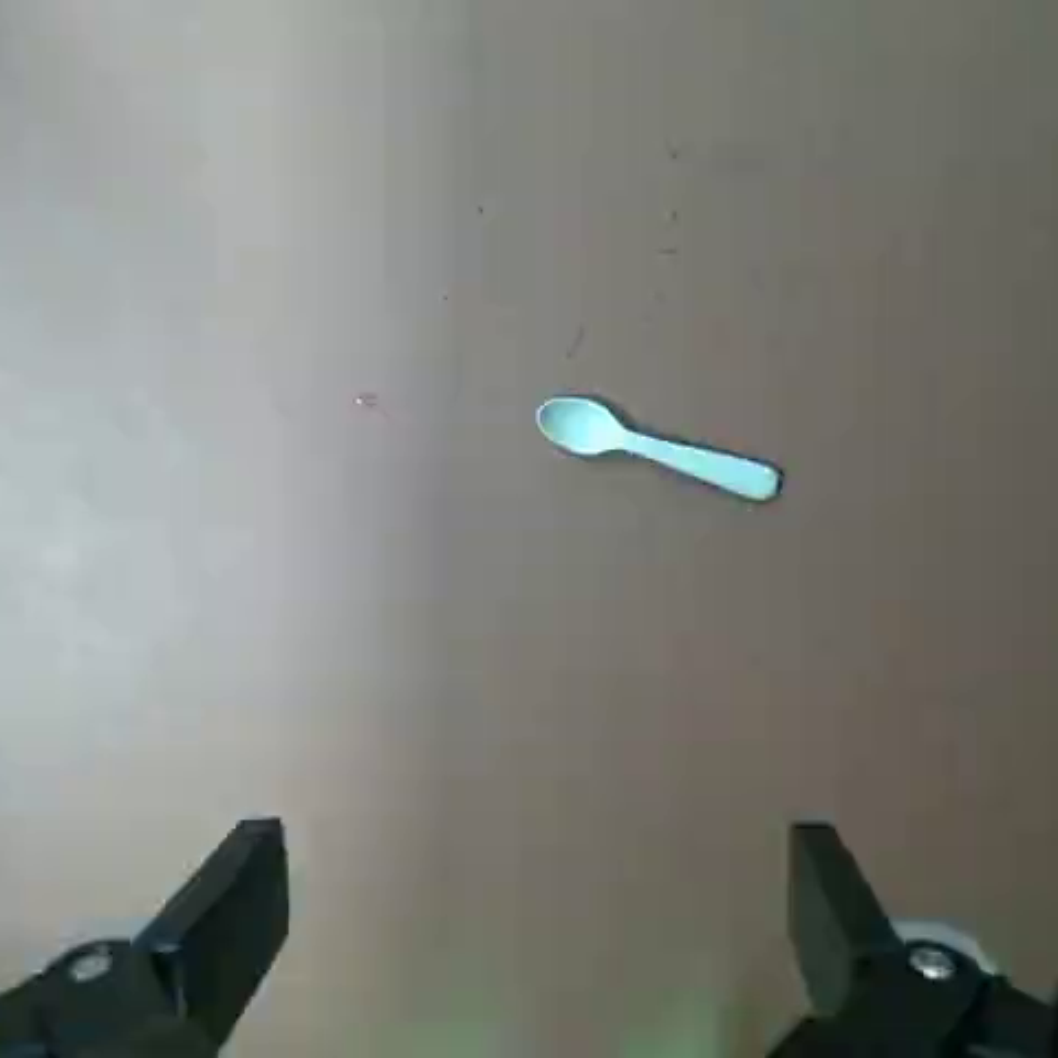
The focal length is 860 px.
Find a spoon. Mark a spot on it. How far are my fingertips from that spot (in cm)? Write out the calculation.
Where the fingertips would meet: pixel (544, 831), depth ≈ 15.6 cm
Spoon: pixel (576, 424), depth ≈ 53.9 cm
Forward = object depth - fingertip depth = 53.9 - 15.6 = 38.3 cm
Right of the fingertips ≈ -0.1 cm
Down from the fingertips ≈ -12.3 cm
Distance = sqrt(forward^2 + right^2 + down^2) = sqrt(38.3^2 + (-0.1)^2 + (-12.3)^2) = 40.2 cm
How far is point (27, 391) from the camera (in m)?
0.541
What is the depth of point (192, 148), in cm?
51.2
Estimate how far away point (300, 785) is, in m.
0.591
